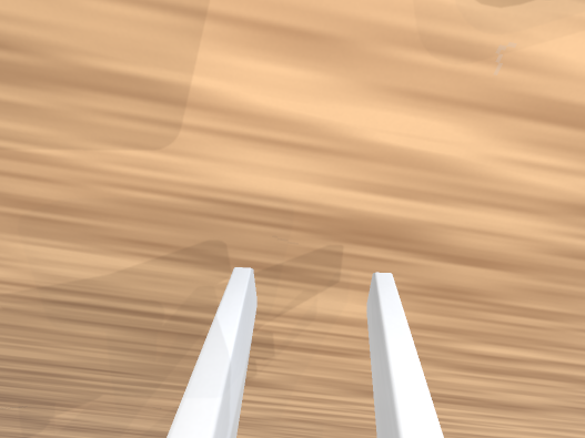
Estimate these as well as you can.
1. I want to know how far the point at (x=494, y=340) is from the camera.
12.8 cm
2. What's nearer the camera in this picture, the point at (x=185, y=113) or the point at (x=330, y=279)?
the point at (x=185, y=113)
3. Is the point at (x=167, y=110) more in the foreground than the point at (x=561, y=289)?
yes
4. What distance is the point at (x=135, y=277) from the camera at?
11.9 cm
5. What is the depth value of the point at (x=571, y=262)?
10.0 cm
6. Between the point at (x=330, y=279) and the point at (x=561, y=289), what's the distance?
7.0 cm
